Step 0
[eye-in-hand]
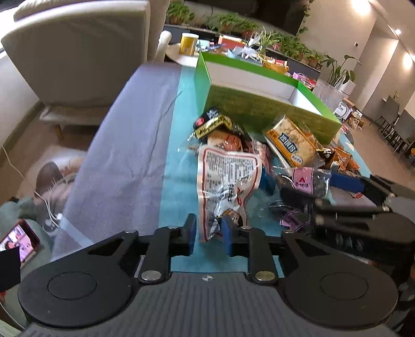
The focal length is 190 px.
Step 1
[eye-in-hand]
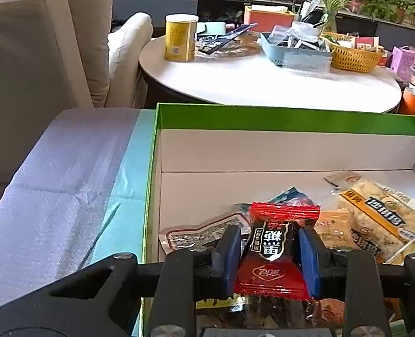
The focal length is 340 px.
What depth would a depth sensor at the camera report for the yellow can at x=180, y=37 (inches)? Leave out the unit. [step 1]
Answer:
32.9
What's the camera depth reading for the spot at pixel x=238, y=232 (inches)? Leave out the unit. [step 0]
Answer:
4.1
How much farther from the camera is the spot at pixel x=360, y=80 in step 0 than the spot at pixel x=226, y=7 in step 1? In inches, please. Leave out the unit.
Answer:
25.1
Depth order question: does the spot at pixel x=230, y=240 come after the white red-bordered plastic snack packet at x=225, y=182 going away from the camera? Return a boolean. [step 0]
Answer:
False
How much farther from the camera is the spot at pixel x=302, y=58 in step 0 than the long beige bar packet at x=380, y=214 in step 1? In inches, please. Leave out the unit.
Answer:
78.0
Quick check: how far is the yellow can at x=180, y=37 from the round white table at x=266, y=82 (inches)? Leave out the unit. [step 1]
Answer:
10.3
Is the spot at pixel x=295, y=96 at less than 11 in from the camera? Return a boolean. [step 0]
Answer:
False
